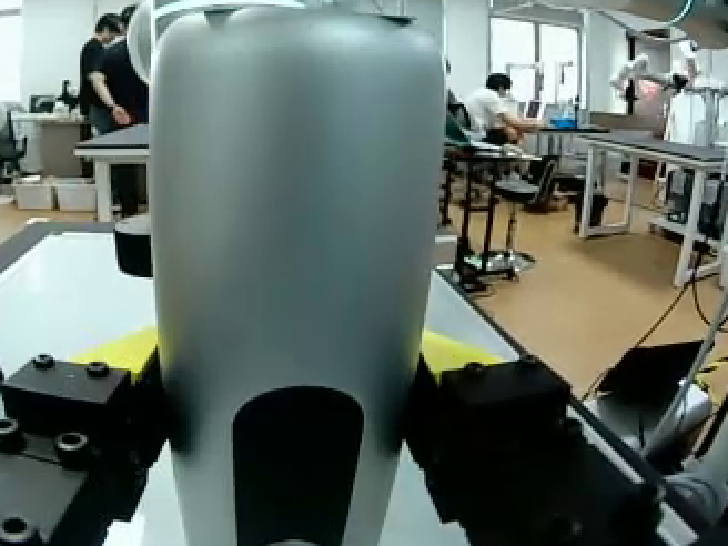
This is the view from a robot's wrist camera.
Taking depth into account, the point at (x=529, y=207) and the point at (x=684, y=149) are 1.73m apart.
From the viewpoint of this photo, the point at (x=529, y=207) is 4.10m away.
Straight-line distance, the point at (x=7, y=316) to the point at (x=629, y=245): 3.57m.
In this photo, of the point at (x=684, y=149) and the point at (x=56, y=109), the more distant one is the point at (x=56, y=109).
Comparing the point at (x=467, y=209) with the point at (x=7, y=316), the nearer to the camera is the point at (x=7, y=316).
From the viewpoint of this photo, the point at (x=536, y=187) is 2.69m away.
The z-distance from the camera to the point at (x=629, y=245) is 3.09m.
